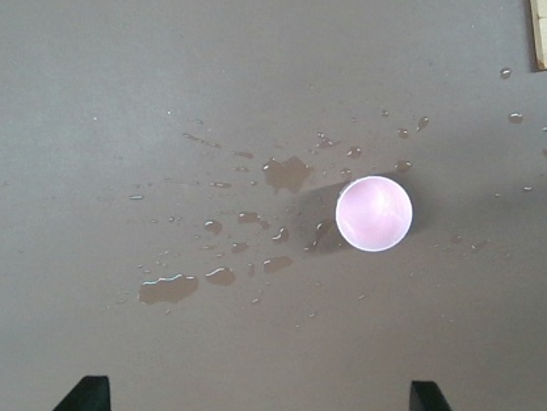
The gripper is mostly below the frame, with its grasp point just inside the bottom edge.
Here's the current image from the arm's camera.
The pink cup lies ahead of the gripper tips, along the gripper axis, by 40.7 cm.
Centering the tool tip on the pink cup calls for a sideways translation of 10.1 cm to the right.
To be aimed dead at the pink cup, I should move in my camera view up.
